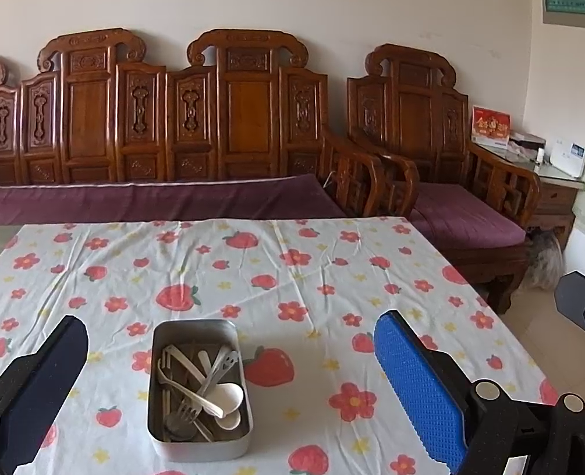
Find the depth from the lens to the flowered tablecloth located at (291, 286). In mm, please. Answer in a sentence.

Its depth is about 701 mm.

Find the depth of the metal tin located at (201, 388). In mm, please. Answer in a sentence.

Its depth is about 441 mm.

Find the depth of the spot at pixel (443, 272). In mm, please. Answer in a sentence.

Its depth is about 795 mm.

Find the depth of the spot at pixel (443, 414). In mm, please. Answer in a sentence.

Its depth is about 77 mm.

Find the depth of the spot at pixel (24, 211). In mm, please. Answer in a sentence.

Its depth is about 1062 mm.

